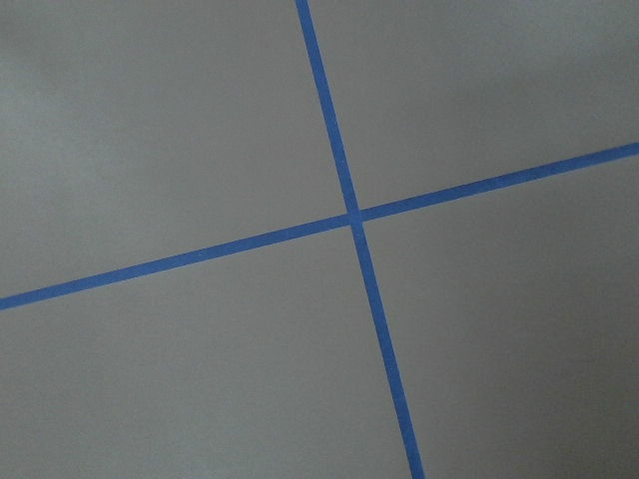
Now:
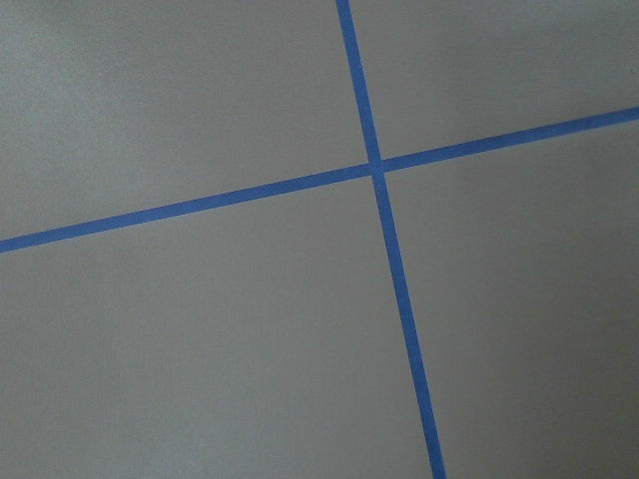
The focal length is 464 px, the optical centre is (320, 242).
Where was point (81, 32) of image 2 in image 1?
[71, 98]
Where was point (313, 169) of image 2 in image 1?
[294, 221]
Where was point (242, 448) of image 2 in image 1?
out of view
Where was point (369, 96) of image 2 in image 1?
[345, 150]
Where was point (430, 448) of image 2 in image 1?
out of view
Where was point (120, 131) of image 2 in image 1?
[110, 191]
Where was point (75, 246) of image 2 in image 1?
[70, 303]
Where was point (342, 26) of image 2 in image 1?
[317, 85]
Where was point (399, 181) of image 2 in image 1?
[378, 229]
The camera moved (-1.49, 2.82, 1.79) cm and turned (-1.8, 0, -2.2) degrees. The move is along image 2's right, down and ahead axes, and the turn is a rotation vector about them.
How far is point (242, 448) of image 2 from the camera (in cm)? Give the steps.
Match in image 1: out of view, so can't triangulate
Depth by eye: about 37.5 cm
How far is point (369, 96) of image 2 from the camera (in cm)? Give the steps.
Match in image 1: (345, 150)
Lens distortion: small
With the camera's turn undone = (345, 150) rotated by (1.8, 0, 2.2) degrees = (349, 136)
Parallax in y = 136 - 96 = 40 px
Pixels from centre = 136 - 242 = -106 px
Depth = (focal length * move down - pixels from centre * move ahead) / parallax = (464 * 2.82 - (-106) * 1.79) / 40 = (1308.48 - (-189.74)) / 40 = 1498.22 / 40 = 37.5 cm
